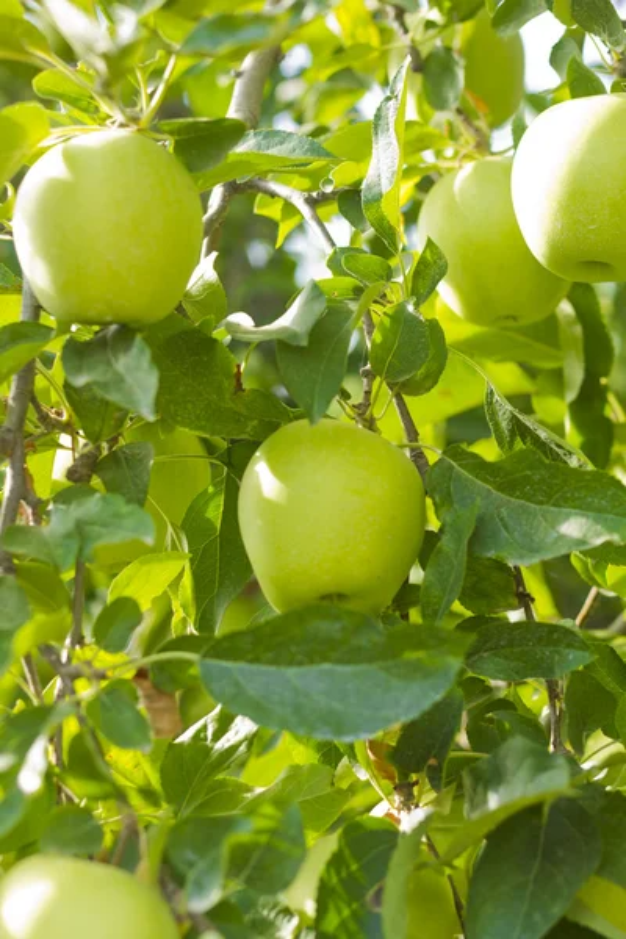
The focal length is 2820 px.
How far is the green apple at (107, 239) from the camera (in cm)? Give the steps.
Endpoints: (110, 129), (110, 324)
Actual size ≈ 7.3 cm
Size in pixels = 324 − 129 = 195 px
Depth = focal length × actual size ÷ size in pixels = 2820 × 7.3 ÷ 195 = 105.6 cm
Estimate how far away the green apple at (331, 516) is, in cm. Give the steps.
Endpoints: (348, 422), (348, 607)
Actual size ≈ 7.1 cm
Size in pixels = 607 − 422 = 185 px
Depth = focal length × actual size ÷ size in pixels = 2820 × 7.1 ÷ 185 = 108.2 cm
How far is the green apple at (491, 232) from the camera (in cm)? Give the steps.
Endpoints: (449, 173), (520, 325)
Actual size ≈ 8.0 cm
Size in pixels = √((520 − 449)² + (325 − 173)²) = 168 px
Depth = focal length × actual size ÷ size in pixels = 2820 × 8.0 ÷ 168 = 134.3 cm
